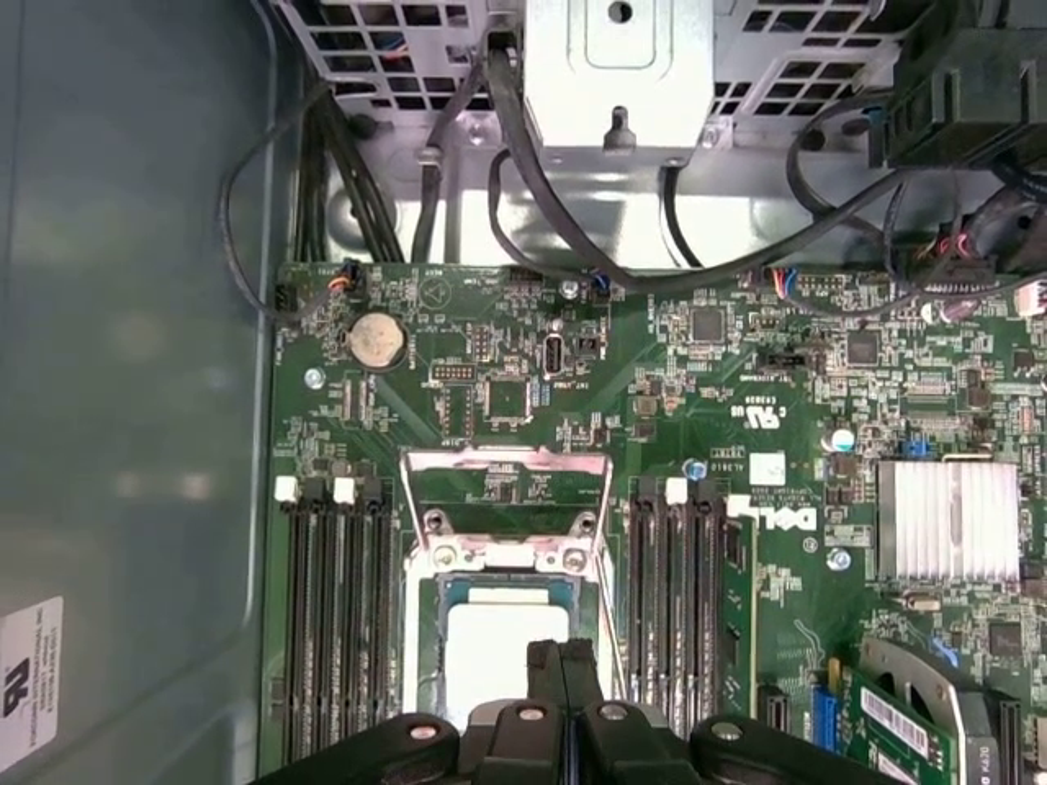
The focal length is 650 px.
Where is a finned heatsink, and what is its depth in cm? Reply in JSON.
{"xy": [948, 520], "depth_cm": 22.9}
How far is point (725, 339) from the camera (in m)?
0.244
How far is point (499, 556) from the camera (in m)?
0.235
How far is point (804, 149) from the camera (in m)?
0.262
